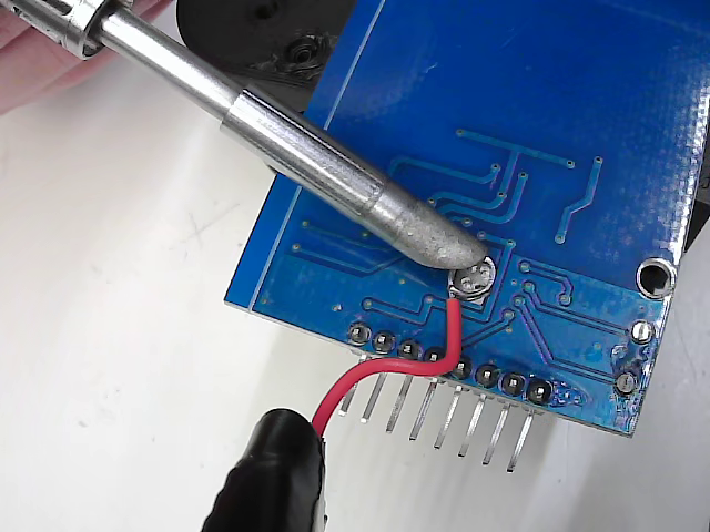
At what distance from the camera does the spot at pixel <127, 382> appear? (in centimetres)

23.6 cm.

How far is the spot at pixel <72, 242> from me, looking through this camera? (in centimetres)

25.7 cm.

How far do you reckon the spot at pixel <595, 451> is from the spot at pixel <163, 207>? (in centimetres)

16.1 cm.

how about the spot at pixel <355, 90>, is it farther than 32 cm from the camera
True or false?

False.

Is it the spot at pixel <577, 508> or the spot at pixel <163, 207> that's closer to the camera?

The spot at pixel <577, 508>.

